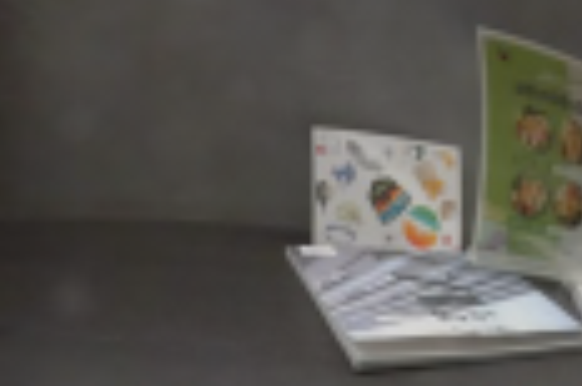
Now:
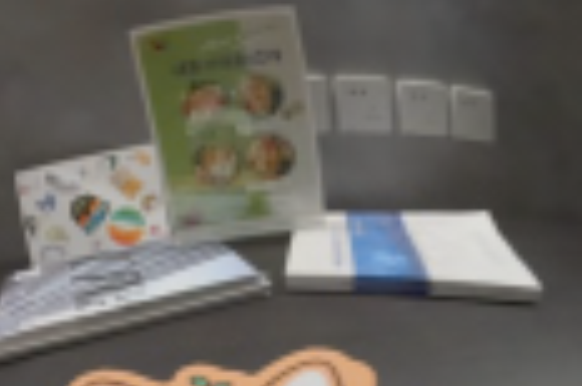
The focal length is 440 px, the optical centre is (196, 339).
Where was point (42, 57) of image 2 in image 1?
[354, 11]
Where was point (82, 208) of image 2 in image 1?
[382, 192]
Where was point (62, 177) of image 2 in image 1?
[366, 151]
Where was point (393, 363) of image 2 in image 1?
out of view
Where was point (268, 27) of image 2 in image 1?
out of view
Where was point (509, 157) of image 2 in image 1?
out of view
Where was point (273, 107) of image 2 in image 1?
out of view
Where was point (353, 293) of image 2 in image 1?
out of view
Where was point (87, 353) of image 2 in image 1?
[480, 382]
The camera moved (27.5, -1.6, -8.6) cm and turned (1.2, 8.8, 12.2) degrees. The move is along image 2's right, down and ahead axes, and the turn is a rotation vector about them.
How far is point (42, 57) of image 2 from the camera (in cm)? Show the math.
In image 1: (354, 11)
Lens distortion: too large to triangulate
Estimated depth: about 52.7 cm
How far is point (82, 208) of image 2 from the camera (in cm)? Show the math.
In image 1: (382, 192)
Lens distortion: too large to triangulate
Estimated depth: about 60.4 cm
